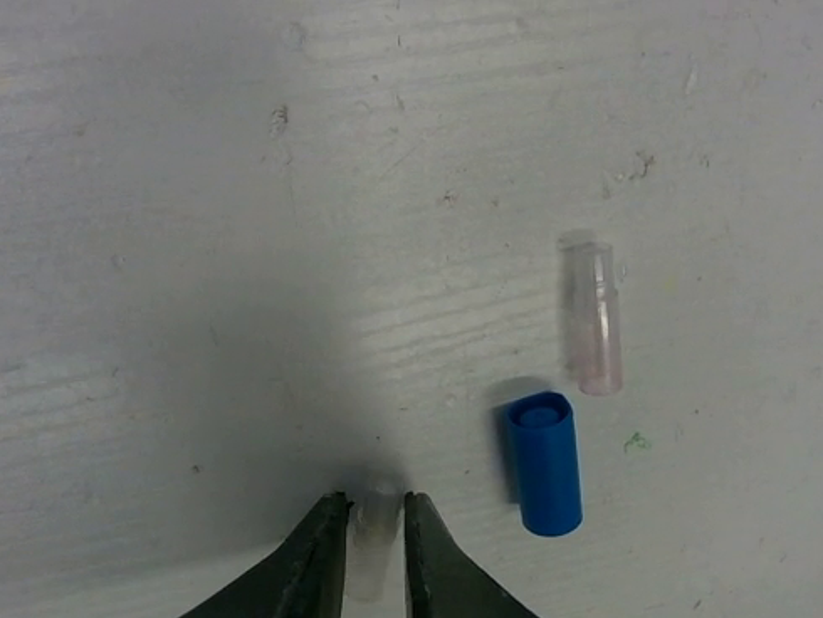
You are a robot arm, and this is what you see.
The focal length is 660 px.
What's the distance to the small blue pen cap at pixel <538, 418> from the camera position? 14.5 cm
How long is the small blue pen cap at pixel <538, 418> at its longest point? 3.3 cm
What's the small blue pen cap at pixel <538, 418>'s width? 1.4 cm
